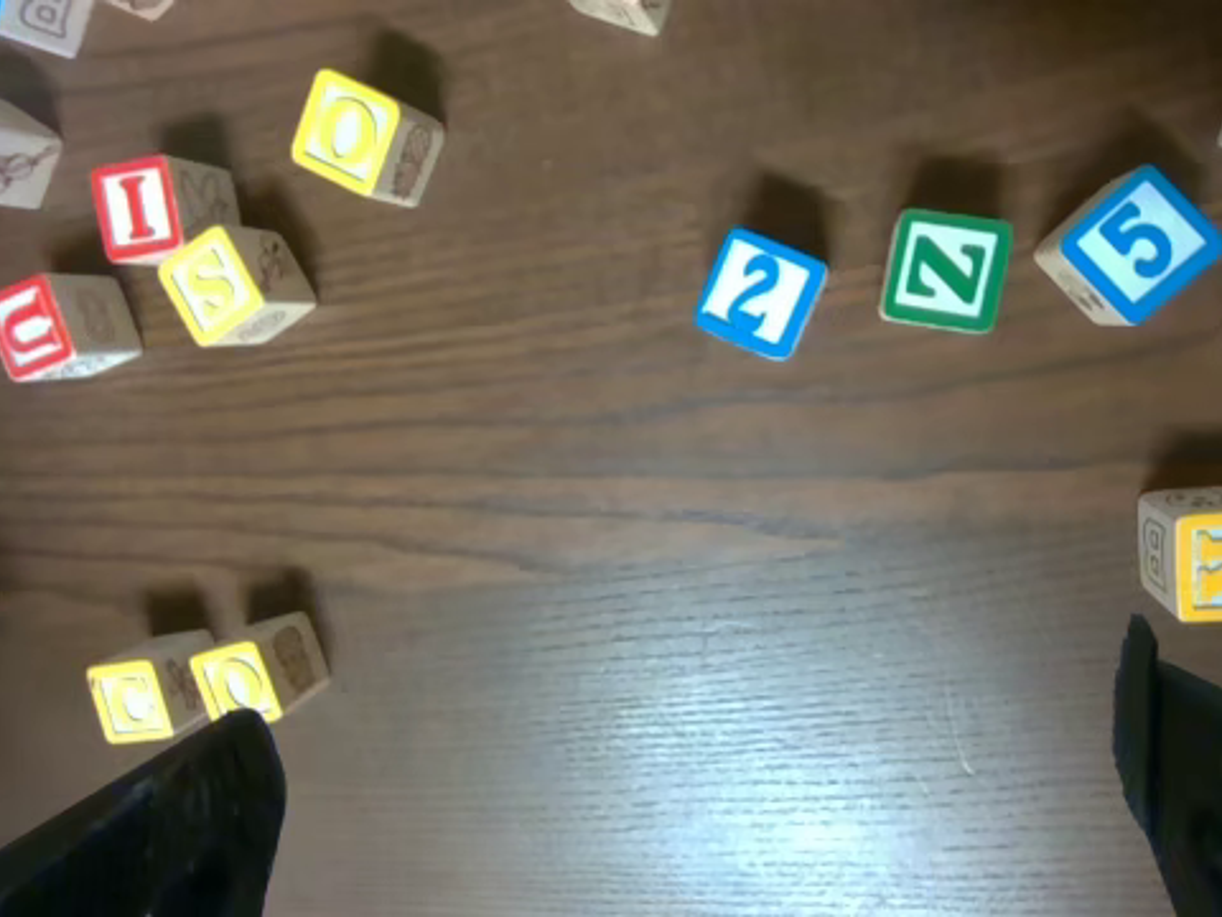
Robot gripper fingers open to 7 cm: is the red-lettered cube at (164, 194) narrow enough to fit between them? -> yep
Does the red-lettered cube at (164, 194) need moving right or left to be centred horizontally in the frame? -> right
